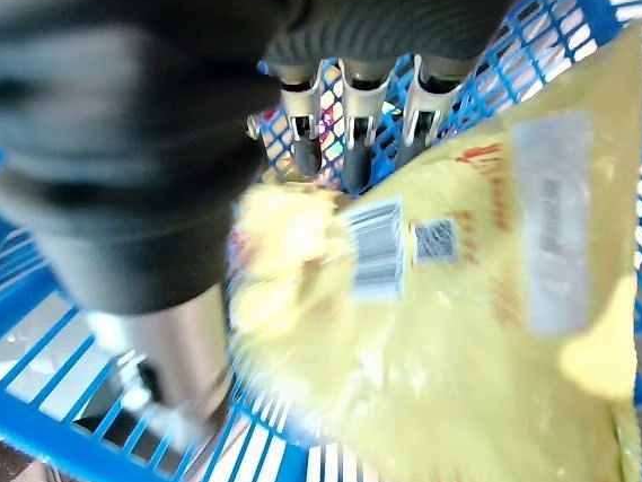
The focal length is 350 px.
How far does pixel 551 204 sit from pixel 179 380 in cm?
11.8

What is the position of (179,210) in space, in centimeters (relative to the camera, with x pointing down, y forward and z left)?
(-0.5, 5.5, 2.2)

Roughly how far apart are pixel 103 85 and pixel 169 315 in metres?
0.040

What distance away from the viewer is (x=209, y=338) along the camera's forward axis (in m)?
0.077

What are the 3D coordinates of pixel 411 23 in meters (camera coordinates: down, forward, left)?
(-0.041, 0.069, -0.017)

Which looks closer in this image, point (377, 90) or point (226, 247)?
point (226, 247)

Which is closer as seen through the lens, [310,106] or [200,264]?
[200,264]

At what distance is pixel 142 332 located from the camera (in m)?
0.066

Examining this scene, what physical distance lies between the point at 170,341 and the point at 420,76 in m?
0.106

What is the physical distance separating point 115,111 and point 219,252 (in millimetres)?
30

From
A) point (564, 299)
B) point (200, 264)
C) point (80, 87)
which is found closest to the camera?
point (80, 87)

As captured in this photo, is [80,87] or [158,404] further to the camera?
[158,404]

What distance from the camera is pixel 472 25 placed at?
73mm

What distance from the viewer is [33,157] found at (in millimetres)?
48

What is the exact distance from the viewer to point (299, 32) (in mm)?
66

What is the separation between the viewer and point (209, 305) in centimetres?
7.2

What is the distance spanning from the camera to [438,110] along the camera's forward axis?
12.8 centimetres

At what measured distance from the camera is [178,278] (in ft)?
0.206

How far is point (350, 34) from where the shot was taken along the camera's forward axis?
0.069 metres

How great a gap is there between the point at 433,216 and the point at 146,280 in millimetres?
103

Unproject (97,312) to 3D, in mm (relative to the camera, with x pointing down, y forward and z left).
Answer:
(13, 63, 41)

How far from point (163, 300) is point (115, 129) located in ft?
0.103

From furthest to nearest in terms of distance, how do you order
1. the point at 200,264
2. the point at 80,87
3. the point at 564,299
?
the point at 564,299
the point at 200,264
the point at 80,87
